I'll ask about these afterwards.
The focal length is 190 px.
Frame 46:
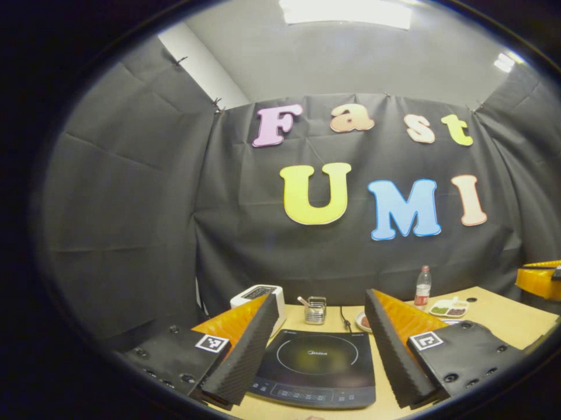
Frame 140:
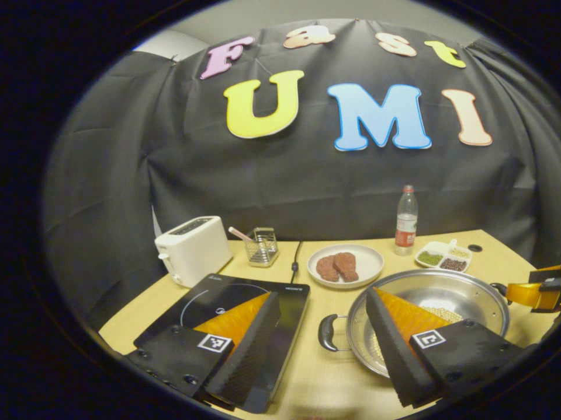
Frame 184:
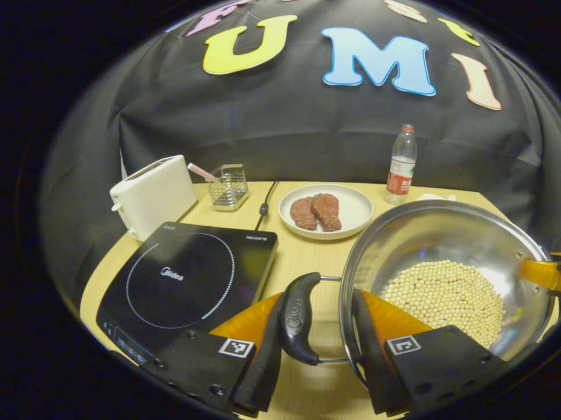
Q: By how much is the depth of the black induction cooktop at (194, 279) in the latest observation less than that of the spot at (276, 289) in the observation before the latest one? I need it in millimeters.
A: 136 millimeters
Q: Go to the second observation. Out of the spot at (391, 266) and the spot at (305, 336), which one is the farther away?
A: the spot at (391, 266)
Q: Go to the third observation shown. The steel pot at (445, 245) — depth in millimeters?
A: about 181 millimeters
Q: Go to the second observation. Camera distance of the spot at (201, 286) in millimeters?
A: about 396 millimeters
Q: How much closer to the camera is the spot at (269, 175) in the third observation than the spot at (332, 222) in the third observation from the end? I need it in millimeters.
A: 204 millimeters
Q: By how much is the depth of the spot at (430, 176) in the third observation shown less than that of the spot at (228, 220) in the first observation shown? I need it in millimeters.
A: 495 millimeters
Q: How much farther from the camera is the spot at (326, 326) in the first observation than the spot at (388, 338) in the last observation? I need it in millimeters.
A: 514 millimeters
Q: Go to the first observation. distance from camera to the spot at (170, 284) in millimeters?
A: about 737 millimeters
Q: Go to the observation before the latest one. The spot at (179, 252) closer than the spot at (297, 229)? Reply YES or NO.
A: YES
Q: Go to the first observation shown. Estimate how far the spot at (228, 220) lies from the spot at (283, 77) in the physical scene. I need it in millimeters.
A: about 2429 millimeters
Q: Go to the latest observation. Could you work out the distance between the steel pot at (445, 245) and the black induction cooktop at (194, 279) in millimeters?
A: about 359 millimeters
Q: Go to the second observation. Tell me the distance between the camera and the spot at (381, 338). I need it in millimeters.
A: about 74 millimeters
